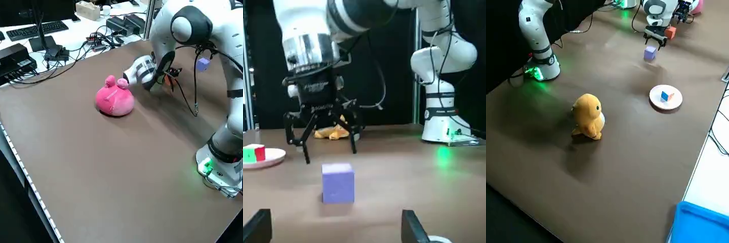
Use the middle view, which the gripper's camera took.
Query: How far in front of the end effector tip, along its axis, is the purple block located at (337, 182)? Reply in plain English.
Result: The gripper's remaining advance to be level with the purple block located at (337, 182) is 25.3 centimeters.
